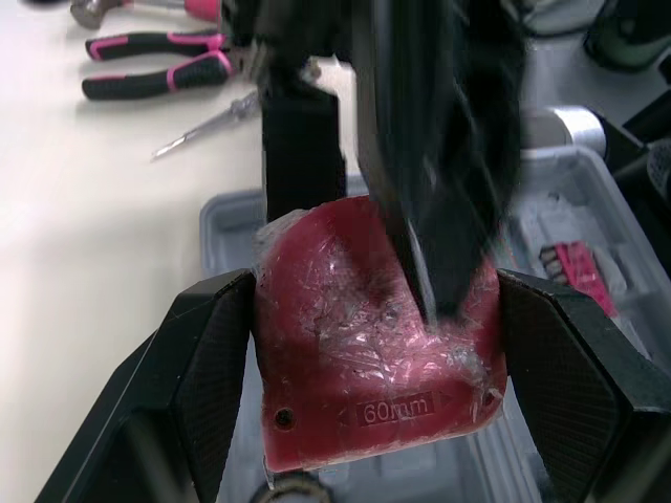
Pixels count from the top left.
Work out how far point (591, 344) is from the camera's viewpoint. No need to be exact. 6 centimetres
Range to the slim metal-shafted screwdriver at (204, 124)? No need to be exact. 27 centimetres
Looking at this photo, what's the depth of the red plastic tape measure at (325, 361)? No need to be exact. 9 centimetres
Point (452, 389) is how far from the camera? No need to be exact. 9 centimetres
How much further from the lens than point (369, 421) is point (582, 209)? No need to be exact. 17 centimetres
